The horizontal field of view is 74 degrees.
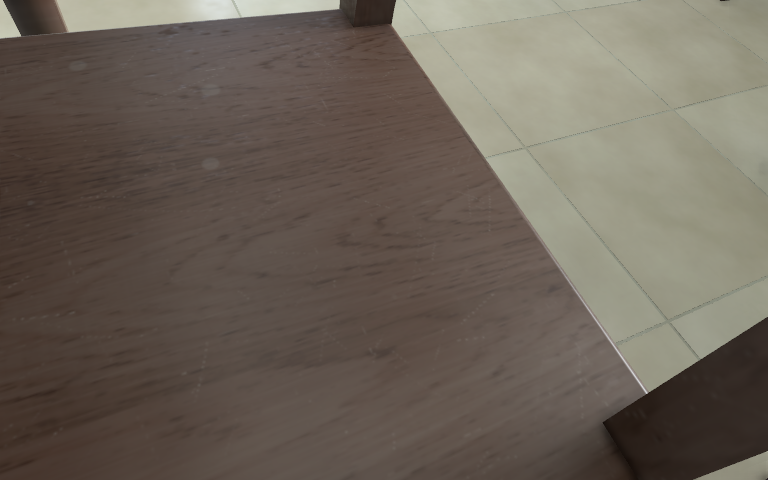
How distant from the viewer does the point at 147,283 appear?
10.12 inches

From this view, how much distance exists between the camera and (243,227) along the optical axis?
0.284 metres

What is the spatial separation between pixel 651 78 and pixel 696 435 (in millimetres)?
1270

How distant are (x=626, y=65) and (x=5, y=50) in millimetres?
1297

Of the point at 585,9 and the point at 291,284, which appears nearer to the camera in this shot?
the point at 291,284

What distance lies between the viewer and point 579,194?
0.980m

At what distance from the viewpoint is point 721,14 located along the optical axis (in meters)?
1.494

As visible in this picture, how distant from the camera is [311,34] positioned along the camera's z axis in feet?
1.319

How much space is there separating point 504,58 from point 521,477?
3.806ft

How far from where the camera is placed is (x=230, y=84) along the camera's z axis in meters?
0.355

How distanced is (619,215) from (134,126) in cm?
87.6

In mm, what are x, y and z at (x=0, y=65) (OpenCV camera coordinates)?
(-254, -116, 339)

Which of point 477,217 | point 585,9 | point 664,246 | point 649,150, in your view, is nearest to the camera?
point 477,217

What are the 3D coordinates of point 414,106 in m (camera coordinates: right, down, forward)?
(0.022, -0.095, 0.364)

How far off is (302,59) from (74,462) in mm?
292

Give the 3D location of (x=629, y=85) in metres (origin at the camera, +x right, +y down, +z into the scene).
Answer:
(0.585, -0.368, 1.220)

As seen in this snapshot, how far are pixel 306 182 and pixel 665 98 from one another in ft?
3.875

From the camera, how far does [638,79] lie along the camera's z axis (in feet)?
4.070

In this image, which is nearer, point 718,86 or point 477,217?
point 477,217

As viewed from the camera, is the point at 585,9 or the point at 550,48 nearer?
the point at 550,48

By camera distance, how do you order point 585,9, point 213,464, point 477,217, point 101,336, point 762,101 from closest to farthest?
1. point 213,464
2. point 101,336
3. point 477,217
4. point 762,101
5. point 585,9

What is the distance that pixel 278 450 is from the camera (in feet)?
0.714

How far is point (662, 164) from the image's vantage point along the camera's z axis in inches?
41.80
